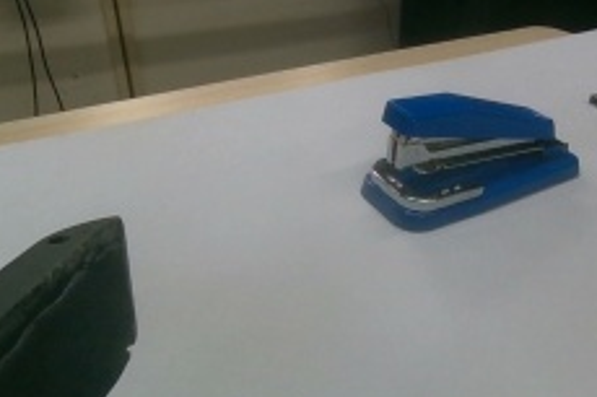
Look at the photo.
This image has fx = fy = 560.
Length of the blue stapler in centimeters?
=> 11.4 centimeters
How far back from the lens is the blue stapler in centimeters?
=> 31.7 centimeters
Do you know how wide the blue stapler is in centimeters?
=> 6.8 centimeters
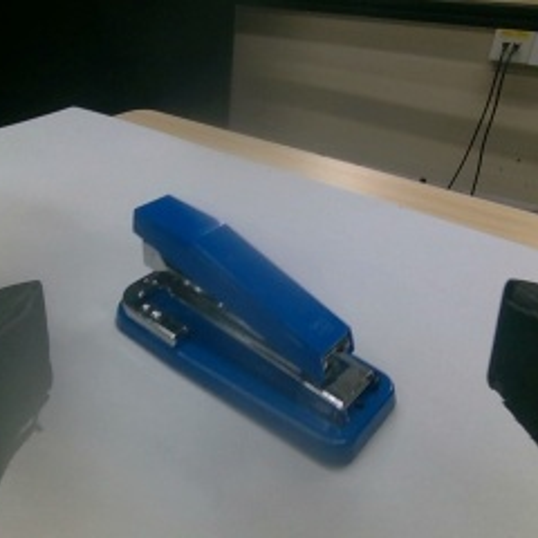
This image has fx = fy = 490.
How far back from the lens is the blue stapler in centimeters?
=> 21.6 centimeters
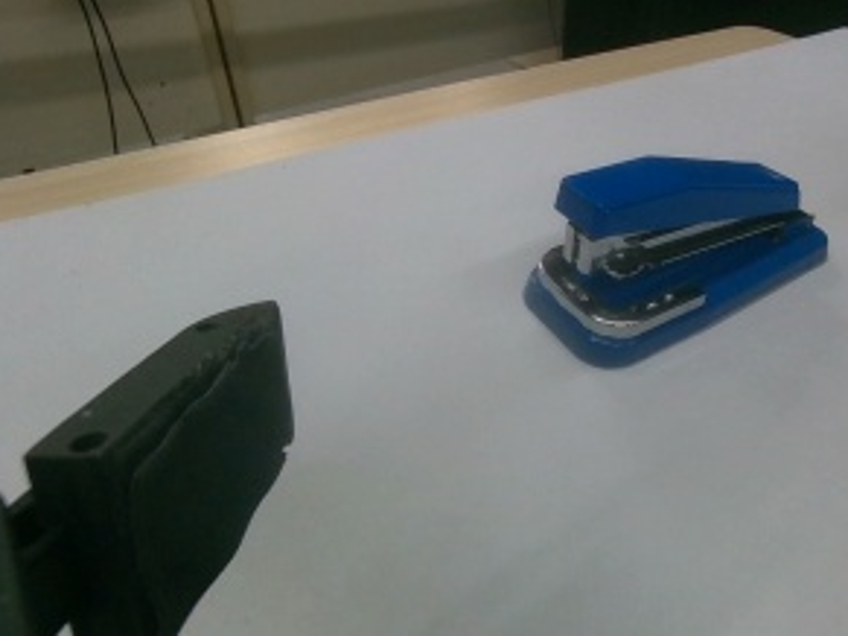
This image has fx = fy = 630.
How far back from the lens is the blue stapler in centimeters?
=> 24.3 centimeters
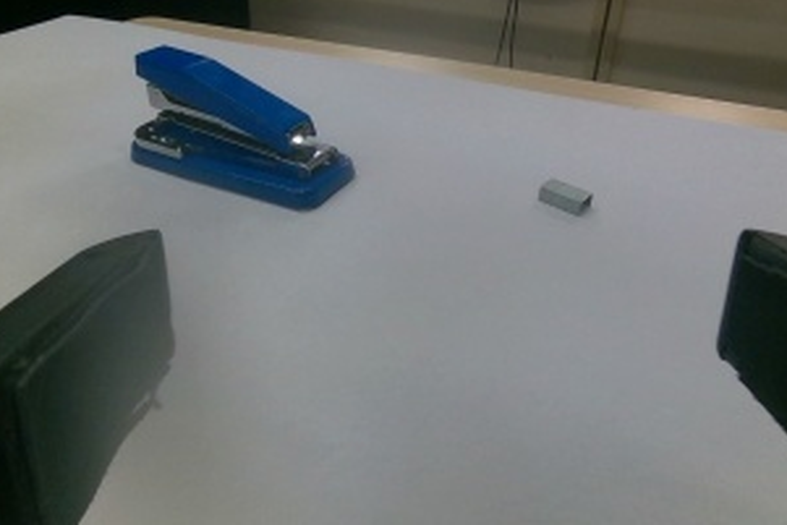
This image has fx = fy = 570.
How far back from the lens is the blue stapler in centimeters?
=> 31.1 centimeters
